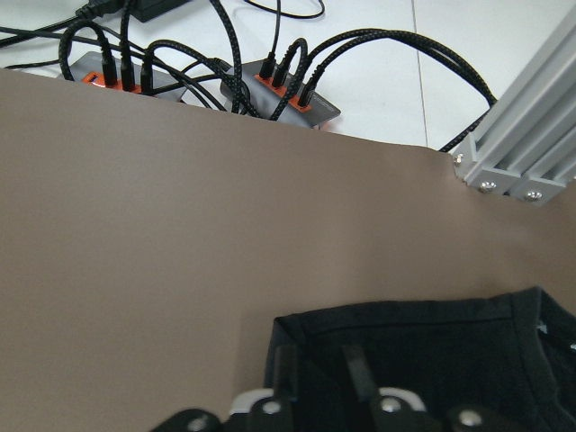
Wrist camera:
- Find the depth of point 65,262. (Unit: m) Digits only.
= 0.198
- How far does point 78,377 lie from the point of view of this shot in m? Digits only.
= 0.176
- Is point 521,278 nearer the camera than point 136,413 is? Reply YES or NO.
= NO.
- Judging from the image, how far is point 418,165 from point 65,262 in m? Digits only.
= 0.216
